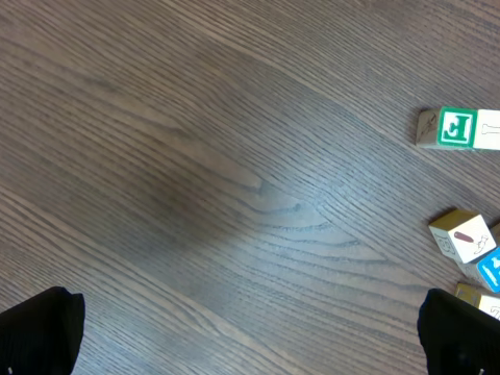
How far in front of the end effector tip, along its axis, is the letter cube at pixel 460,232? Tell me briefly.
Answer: Roughly 6.2 inches ahead of the tips.
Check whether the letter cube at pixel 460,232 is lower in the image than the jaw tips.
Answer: No.
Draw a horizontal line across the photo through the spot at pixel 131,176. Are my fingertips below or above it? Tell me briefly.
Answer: The fingertips appear below the spot at pixel 131,176 in the photo.
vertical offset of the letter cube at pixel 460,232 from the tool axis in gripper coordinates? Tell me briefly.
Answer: It's 3.1 inches down in the gripper's frame.
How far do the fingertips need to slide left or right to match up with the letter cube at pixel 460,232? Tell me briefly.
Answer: It comes to 7.0 inches to the right.
